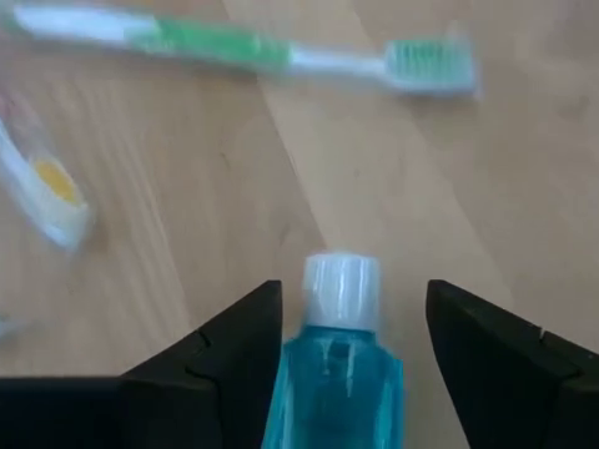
I'm wondering how far the spot at (x=171, y=245) is from the spot at (x=511, y=126). Use millimetres. Answer in JSON.
Answer:
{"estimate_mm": 122}
Tell me the distance from the viewpoint to the spot at (x=511, y=126). Use millimetres. Answer in JSON.
Answer:
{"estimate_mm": 136}
Measure how far the spot at (x=11, y=344) and the spot at (x=26, y=233) are from each other. Use millimetres. Answer in JSON.
Answer:
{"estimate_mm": 36}
How far apart are the spot at (x=226, y=212) and the spot at (x=43, y=24) in real space, point to point in millimetres? Answer in JSON.
Answer:
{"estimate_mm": 109}
What's the distance to the spot at (x=487, y=284) from the camera position in millimetres? Answer in JSON.
Answer:
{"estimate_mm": 120}
Along the viewing direction, how far away is the spot at (x=226, y=212) in millimetres? Answer in JSON.
Answer:
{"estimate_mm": 135}
How far is the spot at (x=43, y=24) from me, looking through this camera in millimetres? Answer in JSON.
Answer:
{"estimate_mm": 160}
How far does the camera sit from the spot at (x=171, y=245) in millimetres? Answer in JSON.
Answer:
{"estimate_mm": 133}
